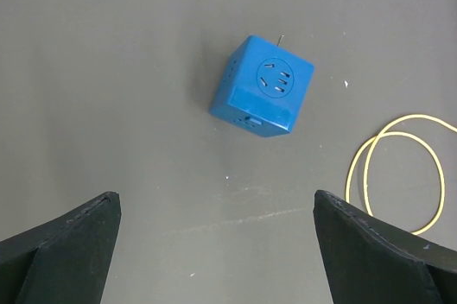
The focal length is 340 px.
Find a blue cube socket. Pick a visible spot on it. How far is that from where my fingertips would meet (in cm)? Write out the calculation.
Where the fingertips would meet: at (215, 199), depth ≈ 14.9 cm
Blue cube socket: at (265, 81), depth ≈ 25.8 cm
Forward = object depth - fingertip depth = 25.8 - 14.9 = 10.9 cm
Right of the fingertips ≈ 3.9 cm
Down from the fingertips ≈ -7.6 cm
Total distance = √(forward² + right² + down²) = √(10.9² + 3.9² + (-7.6)²) = 13.8 cm
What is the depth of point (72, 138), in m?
0.28
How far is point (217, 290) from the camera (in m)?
0.31
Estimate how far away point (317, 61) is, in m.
0.33
